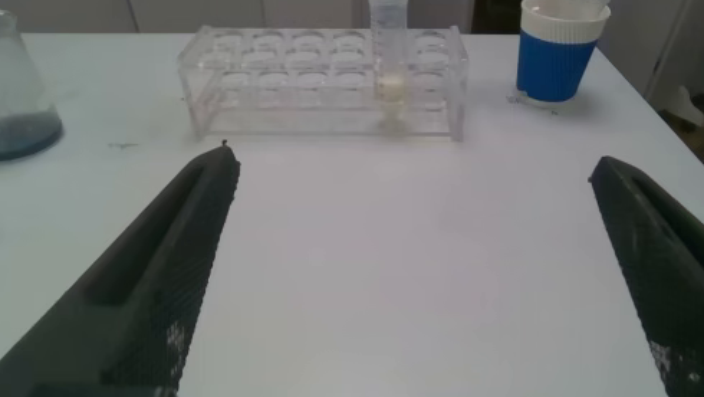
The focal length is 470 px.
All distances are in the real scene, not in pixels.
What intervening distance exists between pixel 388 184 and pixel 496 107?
16.1cm

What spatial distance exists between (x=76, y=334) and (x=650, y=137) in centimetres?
45.8

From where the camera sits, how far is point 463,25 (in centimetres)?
120.3

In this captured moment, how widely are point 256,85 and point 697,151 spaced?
5.398 ft

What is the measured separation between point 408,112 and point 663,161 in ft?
0.717

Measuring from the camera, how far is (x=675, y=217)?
3.66 inches

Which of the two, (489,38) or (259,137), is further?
(489,38)

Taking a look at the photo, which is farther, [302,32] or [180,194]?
[302,32]

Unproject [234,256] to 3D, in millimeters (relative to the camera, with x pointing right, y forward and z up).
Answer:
(-77, 315, -38)

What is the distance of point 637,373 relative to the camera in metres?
0.241

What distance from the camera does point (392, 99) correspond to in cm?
39.6

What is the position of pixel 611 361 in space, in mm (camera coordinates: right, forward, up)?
(141, 247, -89)

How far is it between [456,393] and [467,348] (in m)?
0.027

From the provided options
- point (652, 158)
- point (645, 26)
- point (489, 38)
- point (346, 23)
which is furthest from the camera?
point (645, 26)

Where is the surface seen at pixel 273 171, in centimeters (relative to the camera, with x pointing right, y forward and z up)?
(-6.3, 38.2, 2.2)

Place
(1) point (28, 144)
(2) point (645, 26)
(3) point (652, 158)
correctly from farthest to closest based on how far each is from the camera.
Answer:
(2) point (645, 26) > (1) point (28, 144) > (3) point (652, 158)

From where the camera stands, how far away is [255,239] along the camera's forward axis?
1.072 feet

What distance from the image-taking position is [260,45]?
42.0 centimetres

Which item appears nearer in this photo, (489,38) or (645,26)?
(489,38)

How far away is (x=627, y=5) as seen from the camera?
1.378m

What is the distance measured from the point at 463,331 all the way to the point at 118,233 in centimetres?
24.3

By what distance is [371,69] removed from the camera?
396 mm

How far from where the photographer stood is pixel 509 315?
27.2 cm
